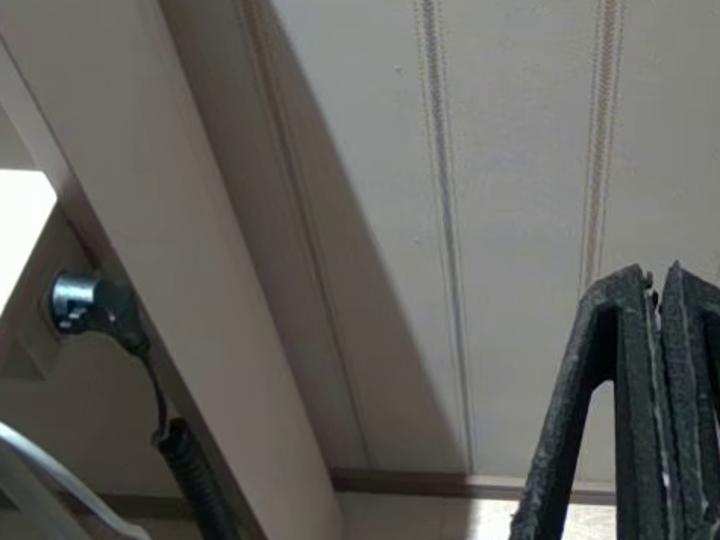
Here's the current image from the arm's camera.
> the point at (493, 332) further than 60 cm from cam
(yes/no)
yes
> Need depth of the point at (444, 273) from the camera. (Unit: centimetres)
91.4 cm
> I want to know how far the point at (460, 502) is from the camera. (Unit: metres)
1.227 m
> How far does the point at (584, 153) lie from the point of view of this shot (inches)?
29.9 in
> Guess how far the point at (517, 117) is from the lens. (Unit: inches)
29.4 in
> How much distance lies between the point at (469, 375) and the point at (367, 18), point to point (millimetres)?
453 mm
